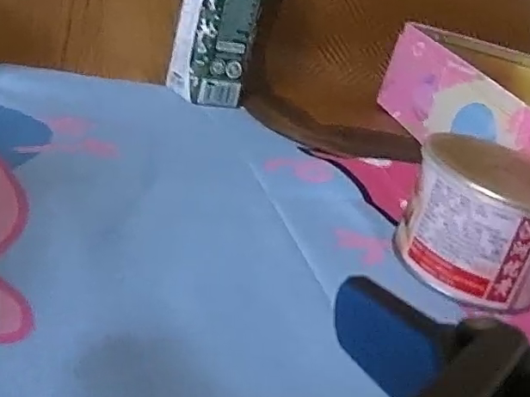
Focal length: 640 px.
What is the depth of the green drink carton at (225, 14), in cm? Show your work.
Real span ~ 5.3 cm
Opposite edges: (183, 4), (255, 22)
Apparent span = sqrt((255 - 183)**2 + (22 - 4)**2) = 74 px
Depth = focal length * real span / apparent span = 640 * 5.3 / 74 = 45.8 cm
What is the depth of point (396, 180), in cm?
36.3
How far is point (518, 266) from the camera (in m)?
0.248
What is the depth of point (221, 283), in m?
0.238
